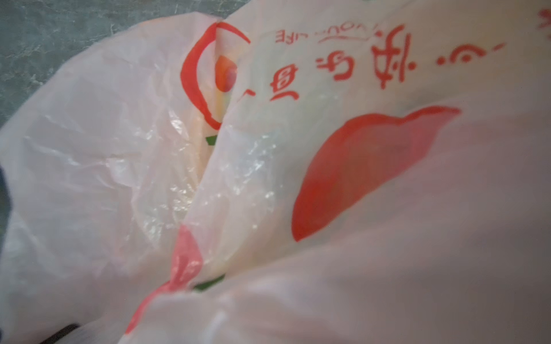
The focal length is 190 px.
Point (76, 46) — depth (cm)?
21.4 cm.
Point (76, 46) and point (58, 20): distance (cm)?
3.9 cm.
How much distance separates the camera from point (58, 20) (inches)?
8.6 in.
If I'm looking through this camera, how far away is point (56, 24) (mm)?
218 mm.
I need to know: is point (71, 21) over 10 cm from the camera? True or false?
True.
